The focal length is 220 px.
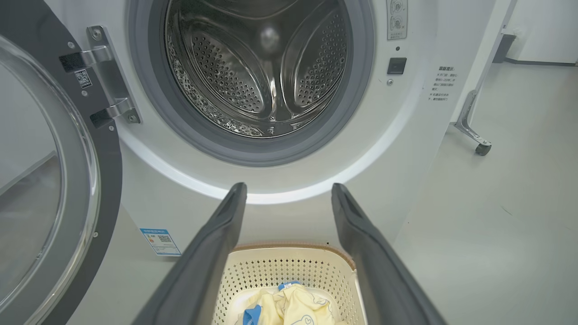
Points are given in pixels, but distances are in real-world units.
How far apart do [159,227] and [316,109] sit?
1.358 ft

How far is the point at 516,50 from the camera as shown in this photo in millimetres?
2394

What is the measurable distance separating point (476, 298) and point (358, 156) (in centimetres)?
44.9

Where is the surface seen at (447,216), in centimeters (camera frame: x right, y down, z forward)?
(49.2, 18.5, 66.8)

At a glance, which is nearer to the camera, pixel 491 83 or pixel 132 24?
pixel 132 24

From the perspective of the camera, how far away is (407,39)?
0.274m

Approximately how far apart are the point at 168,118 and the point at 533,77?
2.993 metres

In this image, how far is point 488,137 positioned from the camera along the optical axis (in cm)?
105.4

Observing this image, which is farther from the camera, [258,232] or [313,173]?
[258,232]

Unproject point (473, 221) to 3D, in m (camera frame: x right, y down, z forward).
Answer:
(0.560, 0.195, 0.646)

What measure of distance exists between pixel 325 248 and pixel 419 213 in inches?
16.20

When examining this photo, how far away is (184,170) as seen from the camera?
40.5 centimetres

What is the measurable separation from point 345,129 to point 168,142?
0.293m

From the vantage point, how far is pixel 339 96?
32.8 cm

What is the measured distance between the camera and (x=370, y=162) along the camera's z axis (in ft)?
1.195

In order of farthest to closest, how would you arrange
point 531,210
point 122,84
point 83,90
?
point 531,210 → point 122,84 → point 83,90

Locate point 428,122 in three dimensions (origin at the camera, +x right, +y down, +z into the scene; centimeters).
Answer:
(20.7, -4.9, 32.1)

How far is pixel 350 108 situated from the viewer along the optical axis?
0.329 m

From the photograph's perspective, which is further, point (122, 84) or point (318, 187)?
point (318, 187)

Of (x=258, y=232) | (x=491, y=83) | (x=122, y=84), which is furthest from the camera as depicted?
(x=491, y=83)

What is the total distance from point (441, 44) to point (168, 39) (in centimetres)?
36.1

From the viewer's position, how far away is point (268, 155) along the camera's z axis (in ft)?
1.269

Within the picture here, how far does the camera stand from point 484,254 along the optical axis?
1.829 feet
